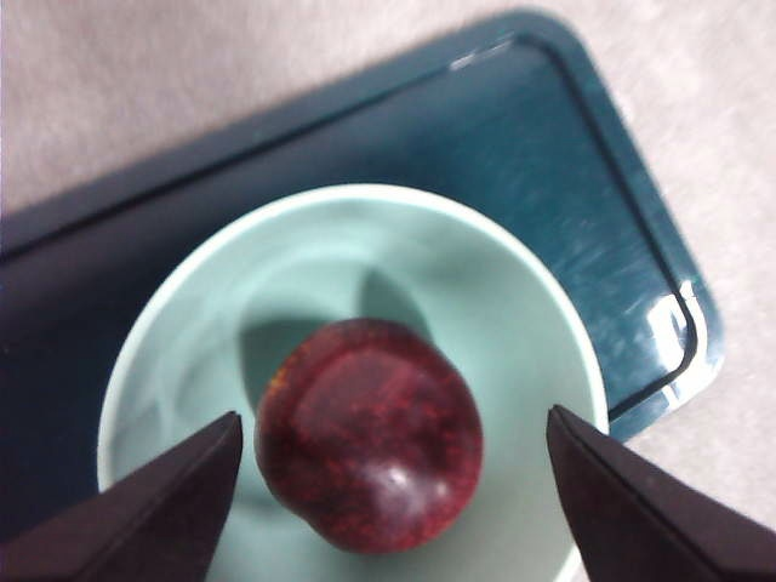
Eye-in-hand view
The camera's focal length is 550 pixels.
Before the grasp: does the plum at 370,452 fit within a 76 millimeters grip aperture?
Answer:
Yes
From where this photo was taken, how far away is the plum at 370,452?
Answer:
Along the camera's viewing axis, the plum at 370,452 is 12.9 centimeters out.
